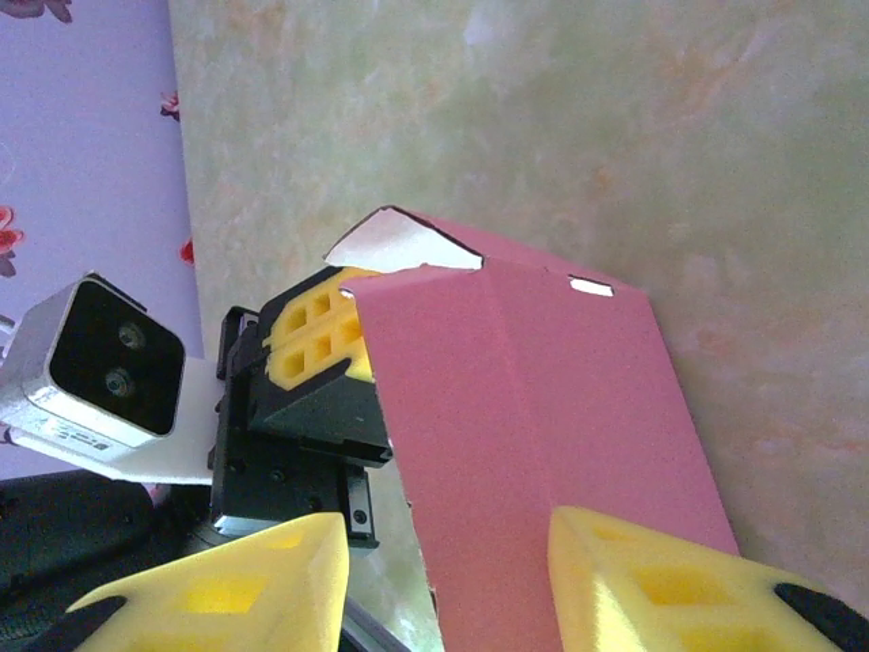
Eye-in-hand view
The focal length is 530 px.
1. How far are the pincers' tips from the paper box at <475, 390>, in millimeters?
Approximately 29 millimeters
